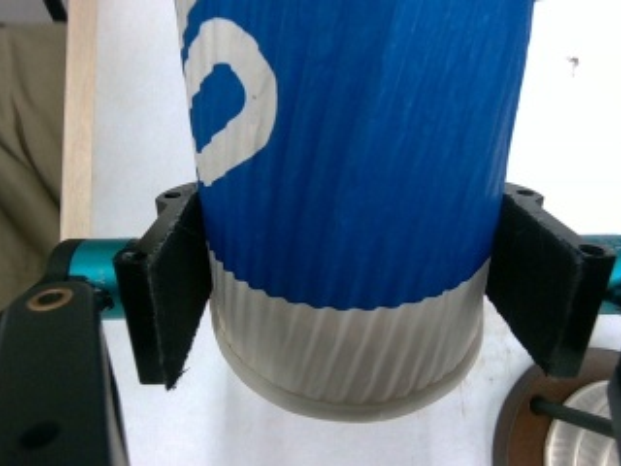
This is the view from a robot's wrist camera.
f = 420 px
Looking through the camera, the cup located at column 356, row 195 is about 6.6 cm away.
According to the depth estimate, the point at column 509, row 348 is 20.8 cm from the camera.
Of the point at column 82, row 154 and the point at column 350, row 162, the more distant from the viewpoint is the point at column 82, row 154.
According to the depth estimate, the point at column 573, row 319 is 7.4 cm from the camera.
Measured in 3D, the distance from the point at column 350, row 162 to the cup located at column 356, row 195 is 0.5 cm.
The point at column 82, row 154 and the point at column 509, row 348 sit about 22.1 cm from each other.
